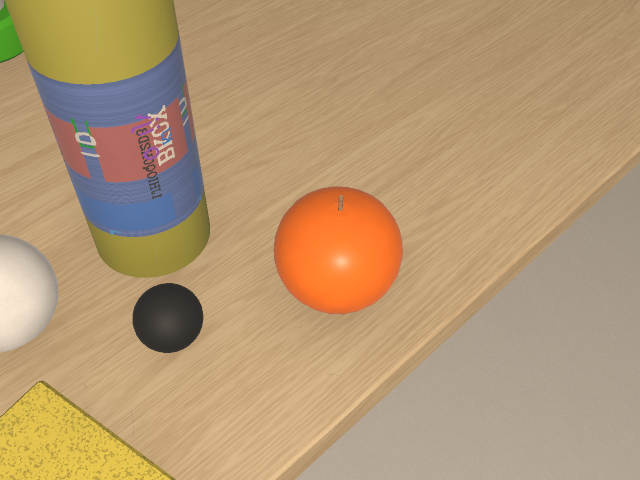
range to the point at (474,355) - 53.9 in
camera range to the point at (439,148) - 20.2 in
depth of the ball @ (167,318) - 14.5 in
